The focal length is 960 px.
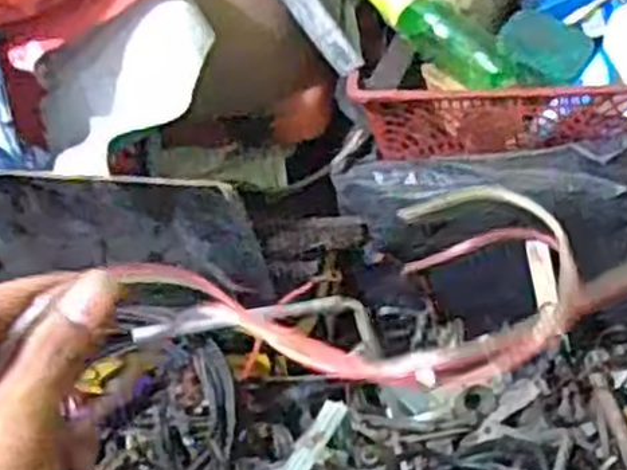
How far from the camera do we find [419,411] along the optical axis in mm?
971

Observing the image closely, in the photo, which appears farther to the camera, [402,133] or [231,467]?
[402,133]

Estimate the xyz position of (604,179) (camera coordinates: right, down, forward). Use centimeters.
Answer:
(28.5, -5.6, 92.5)

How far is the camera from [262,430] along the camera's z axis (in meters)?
0.90

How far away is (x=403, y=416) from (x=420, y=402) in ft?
0.08

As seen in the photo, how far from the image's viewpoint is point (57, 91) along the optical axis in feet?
2.99

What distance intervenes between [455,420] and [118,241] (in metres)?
0.36

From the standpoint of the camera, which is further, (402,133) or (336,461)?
(402,133)

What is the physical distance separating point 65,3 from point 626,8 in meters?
0.52

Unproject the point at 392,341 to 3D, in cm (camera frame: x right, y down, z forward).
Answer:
(8.6, 11.6, 104.4)

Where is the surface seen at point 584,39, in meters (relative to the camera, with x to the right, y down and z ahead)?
(0.284, -0.206, 1.004)

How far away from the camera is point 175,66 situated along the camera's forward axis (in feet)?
2.84

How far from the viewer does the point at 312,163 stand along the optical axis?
1.05 m

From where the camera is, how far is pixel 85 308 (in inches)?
13.29

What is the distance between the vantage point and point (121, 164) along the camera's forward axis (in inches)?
38.26

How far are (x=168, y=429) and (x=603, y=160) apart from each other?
0.48 metres

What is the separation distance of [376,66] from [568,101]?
201mm

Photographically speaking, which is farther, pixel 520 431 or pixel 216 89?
pixel 216 89

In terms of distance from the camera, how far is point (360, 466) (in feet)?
2.90

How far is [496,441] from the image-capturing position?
88.0 cm

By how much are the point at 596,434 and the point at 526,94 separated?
34.1 cm
